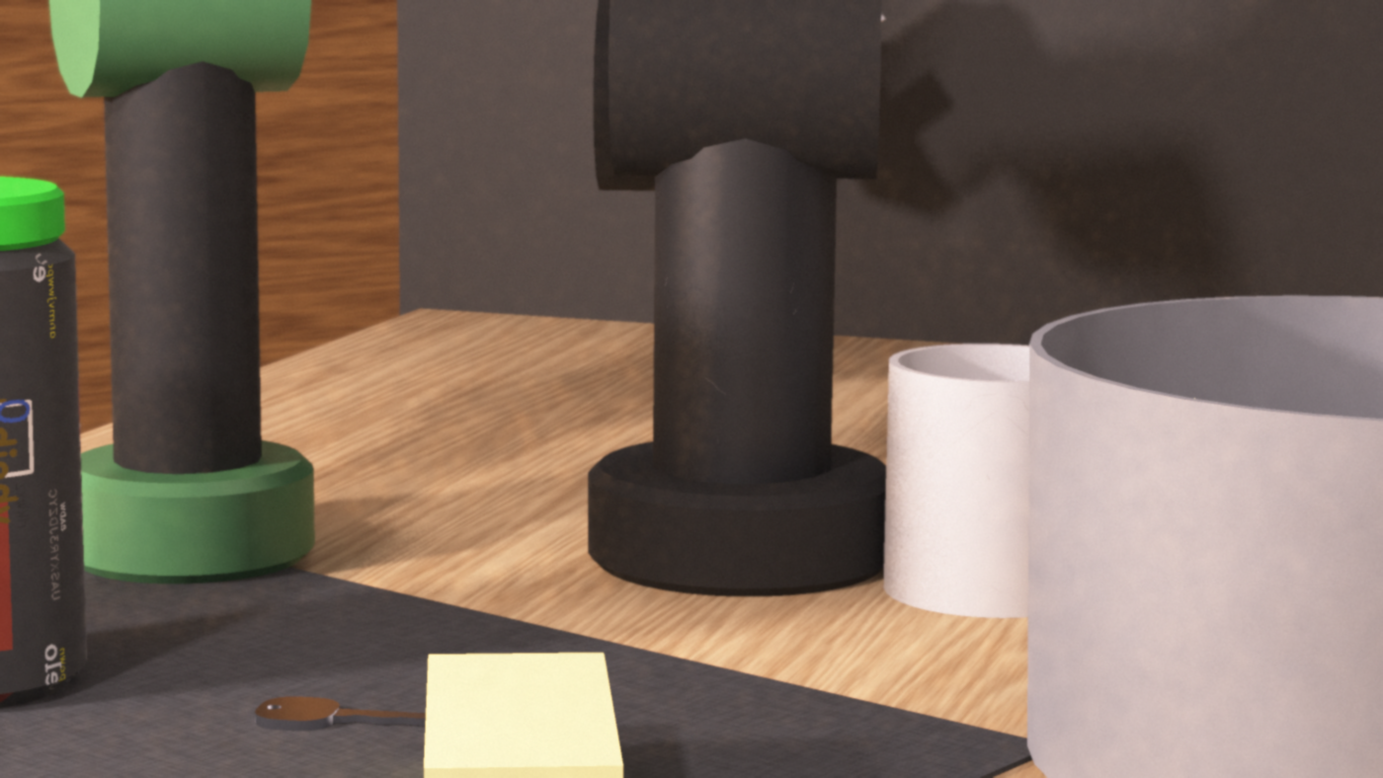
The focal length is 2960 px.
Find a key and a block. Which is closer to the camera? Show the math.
Key: at (323, 714), depth ≈ 84.8 cm
Block: at (520, 717), depth ≈ 75.3 cm
Compare the depths: 75.3 < 84.8
Closer to the camera: block
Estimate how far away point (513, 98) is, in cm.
155.5
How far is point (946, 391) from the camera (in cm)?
97.0
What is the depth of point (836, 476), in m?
1.03
